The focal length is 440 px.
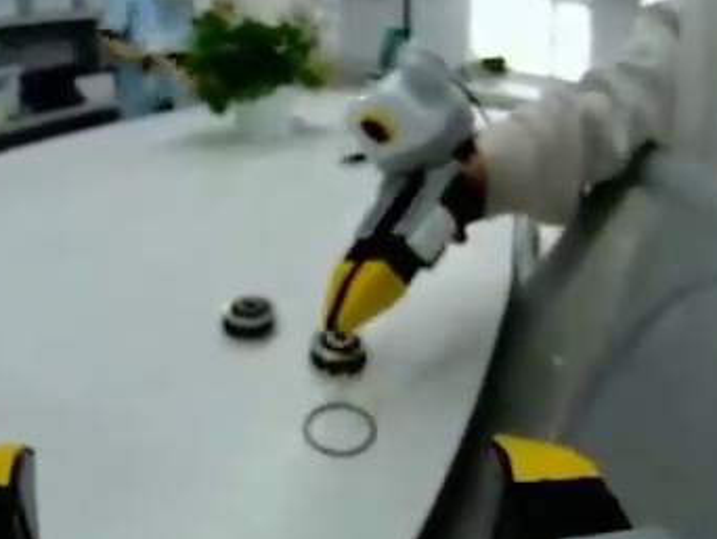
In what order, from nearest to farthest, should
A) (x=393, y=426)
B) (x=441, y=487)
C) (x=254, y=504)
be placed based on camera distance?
(x=254, y=504)
(x=441, y=487)
(x=393, y=426)

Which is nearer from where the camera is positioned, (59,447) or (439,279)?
(59,447)

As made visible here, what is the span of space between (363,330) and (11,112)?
2.420 meters

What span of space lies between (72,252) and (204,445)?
323mm

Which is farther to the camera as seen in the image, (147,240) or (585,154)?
(147,240)

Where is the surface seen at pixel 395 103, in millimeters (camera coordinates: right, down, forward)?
(27, -106, 277)

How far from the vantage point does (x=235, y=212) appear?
571 millimetres

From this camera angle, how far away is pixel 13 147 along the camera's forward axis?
199.6cm

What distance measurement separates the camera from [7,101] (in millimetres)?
1681

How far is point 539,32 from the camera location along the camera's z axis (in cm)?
427.8

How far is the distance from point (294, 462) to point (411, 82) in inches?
9.69

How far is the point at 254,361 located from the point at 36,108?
2440 mm

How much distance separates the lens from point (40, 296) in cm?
34.6

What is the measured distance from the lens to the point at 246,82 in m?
0.870

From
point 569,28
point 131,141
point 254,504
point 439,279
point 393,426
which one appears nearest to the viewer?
point 254,504

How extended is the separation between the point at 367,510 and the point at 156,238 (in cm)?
40.1

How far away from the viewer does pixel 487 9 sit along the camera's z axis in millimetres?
4408

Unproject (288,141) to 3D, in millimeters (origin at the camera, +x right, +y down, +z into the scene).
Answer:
(-152, -288, 970)

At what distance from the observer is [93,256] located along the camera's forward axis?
42.7 cm

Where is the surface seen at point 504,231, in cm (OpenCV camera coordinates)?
(20.0, -4.8, 58.4)

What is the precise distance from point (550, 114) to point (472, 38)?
5.110 m

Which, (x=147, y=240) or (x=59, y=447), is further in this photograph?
(x=147, y=240)

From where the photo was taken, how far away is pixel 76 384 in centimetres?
26.1
